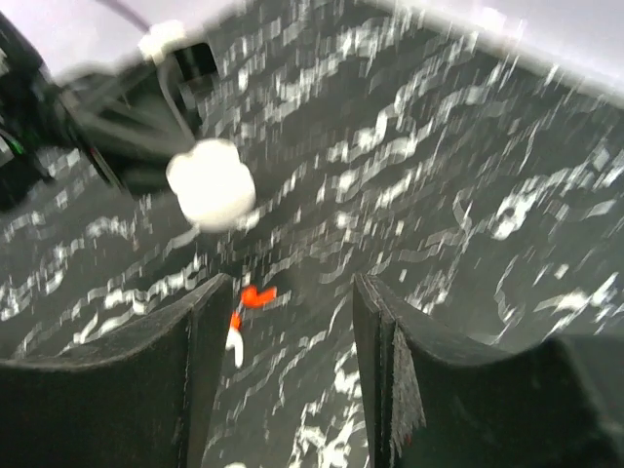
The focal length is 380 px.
**The spot at (312, 97) from the spot at (197, 405), distance? Report lengths in centimetres. Leave out the unit.**
44.9

**Where along the depth axis is the spot at (383, 257), counting from the camera? Report lengths in centimetres. Leave out the unit.**
35.3

**Give me the direct distance from the spot at (464, 42) to the spot at (441, 101). Report lengths in centimetres. Leave out the unit.**
11.0

**I'd like the distance from the camera to the spot at (312, 97). Report lengths in centimetres. Leave out the unit.**
48.7

**please estimate depth for the spot at (441, 101)
Report lengths in centimetres. Leave out the unit.**
43.4

**In three-dimensional space, how far apart are the spot at (383, 257) and the spot at (340, 161)? Report lengths in centimetres. Leave out the unit.**
12.9

**Find the depth of the spot at (382, 208). Report lengths in centimetres. Leave out the unit.**
38.0

**What depth would a depth sensor at the camera report for the spot at (464, 42)? Report lengths in centimetres. Leave out the unit.**
47.7

